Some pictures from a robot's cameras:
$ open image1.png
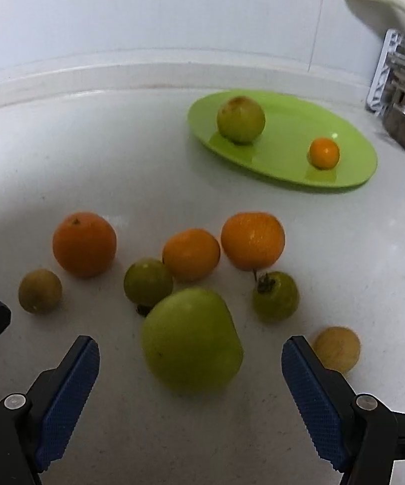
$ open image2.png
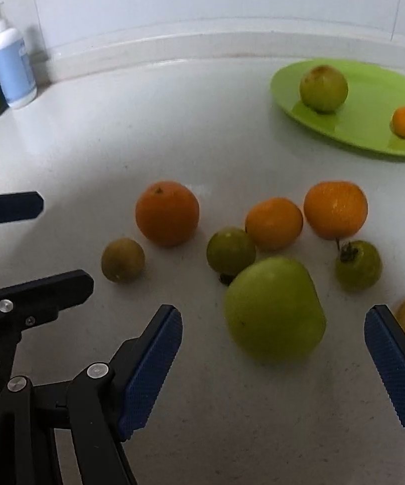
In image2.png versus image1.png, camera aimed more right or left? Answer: left
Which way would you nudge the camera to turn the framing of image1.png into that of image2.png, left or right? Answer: left
